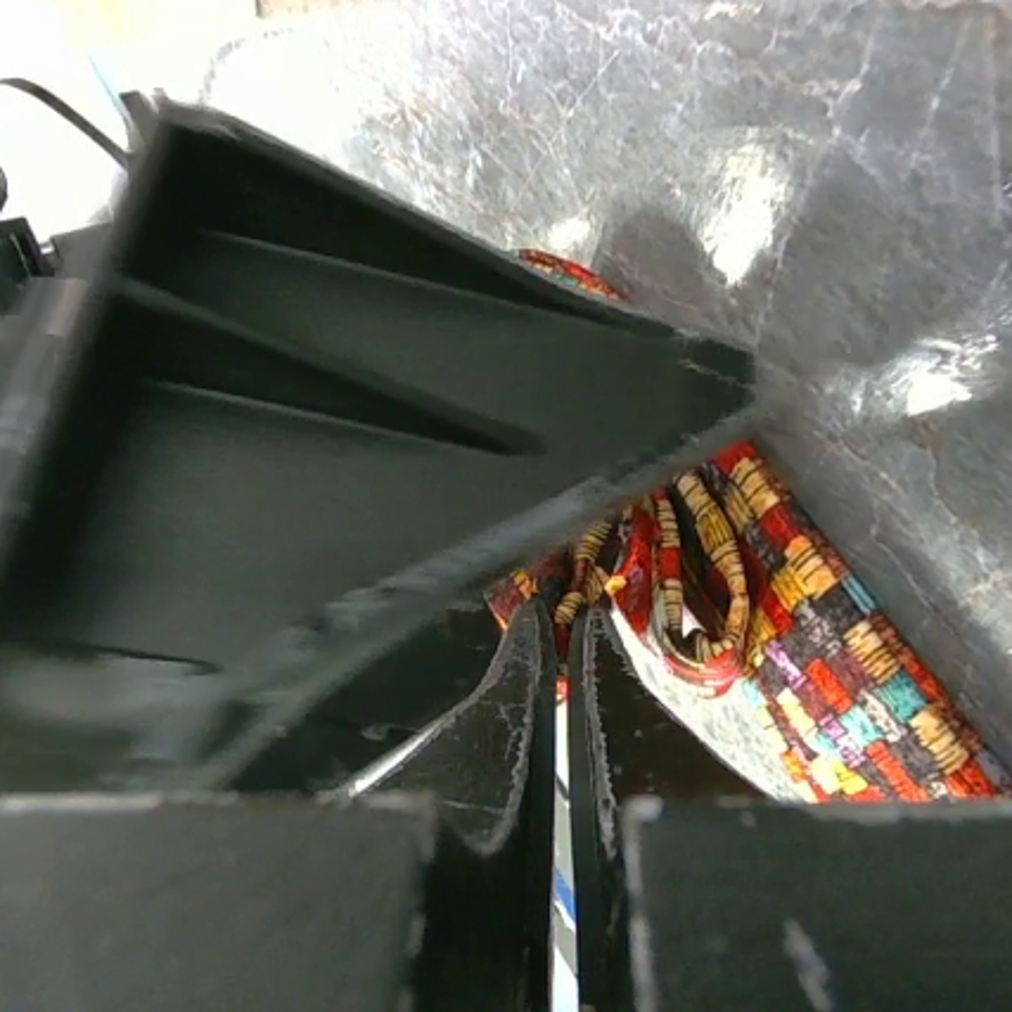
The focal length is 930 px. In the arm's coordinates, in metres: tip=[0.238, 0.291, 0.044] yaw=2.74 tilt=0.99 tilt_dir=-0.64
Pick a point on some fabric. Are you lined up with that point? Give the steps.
Fabric: pixel (714, 567)
Where the gripper would land, going straight down: (669, 576)
Error right in the picture ≈ 0.006 m
Error up in the picture ≈ 0.005 m
Picture right, in the arm's axes = (cos(yaw), sin(yaw)) = (cos(2.74), sin(2.74)) = (-0.920, 0.391)
Picture up, in the arm's axes = (-sin(yaw), cos(yaw)) = (-0.391, -0.920)
Move = error right · picture right + error up · picture up = 0.006 · (-0.920, 0.391) + 0.005 · (-0.391, -0.920) = (-0.007, -0.002) m
New position = tip + move = (0.238, 0.291) + (-0.007, -0.002) = (0.231, 0.289) m
Distance to move = √((-0.007)² + (-0.002)²) = 0.007 m
Lined up (within 0.02 m)? 0.007 < 0.02, so yes
